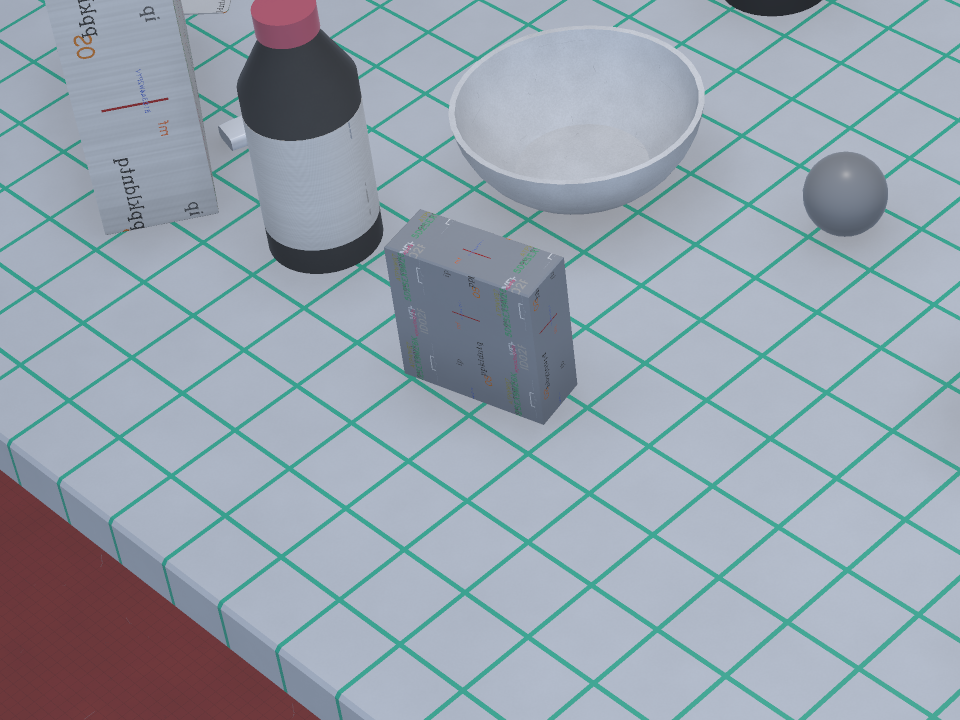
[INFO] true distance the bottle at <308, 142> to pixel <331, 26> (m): 0.22
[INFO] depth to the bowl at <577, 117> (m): 1.34
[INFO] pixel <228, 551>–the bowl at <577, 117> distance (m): 0.32
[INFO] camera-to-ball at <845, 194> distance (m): 1.24
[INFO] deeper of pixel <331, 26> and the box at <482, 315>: pixel <331, 26>
